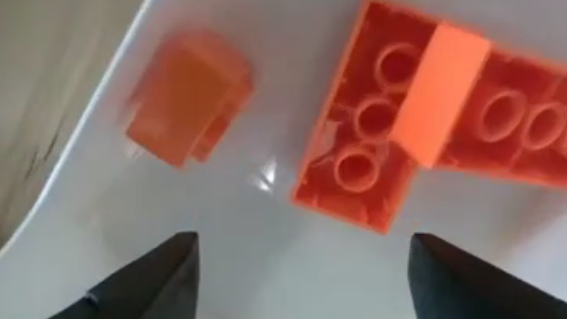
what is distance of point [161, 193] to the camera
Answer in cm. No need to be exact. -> 19 centimeters
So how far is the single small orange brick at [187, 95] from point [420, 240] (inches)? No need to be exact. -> 3 inches
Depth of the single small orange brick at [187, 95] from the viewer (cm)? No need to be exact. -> 14 centimeters
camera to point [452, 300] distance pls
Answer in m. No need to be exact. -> 0.09 meters
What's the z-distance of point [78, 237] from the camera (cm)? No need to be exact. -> 20 centimeters
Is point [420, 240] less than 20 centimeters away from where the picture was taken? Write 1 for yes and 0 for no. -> 1
